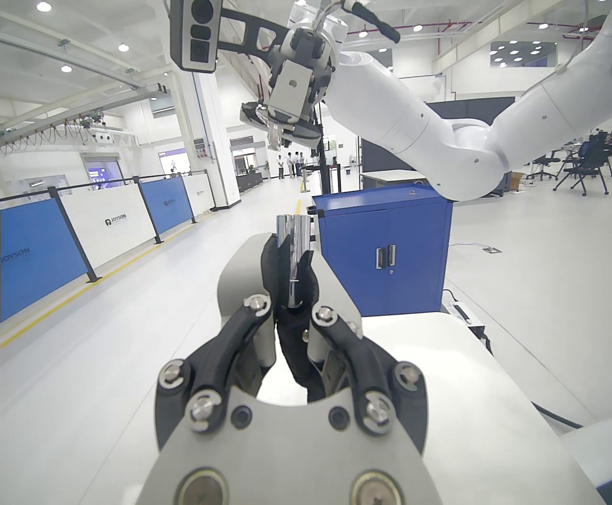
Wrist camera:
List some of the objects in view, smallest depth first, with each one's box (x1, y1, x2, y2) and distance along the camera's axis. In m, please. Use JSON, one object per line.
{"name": "blue metal cabinet", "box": [314, 184, 452, 317], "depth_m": 1.105}
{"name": "white barrier panel", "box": [61, 184, 155, 268], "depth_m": 3.059}
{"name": "cardboard box", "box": [510, 172, 525, 191], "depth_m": 3.741}
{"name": "blue barrier panel", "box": [142, 177, 192, 234], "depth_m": 4.372}
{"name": "white barrier panel", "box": [183, 174, 215, 216], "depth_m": 5.429}
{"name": "white barrier panel", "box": [401, 76, 446, 102], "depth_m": 5.743}

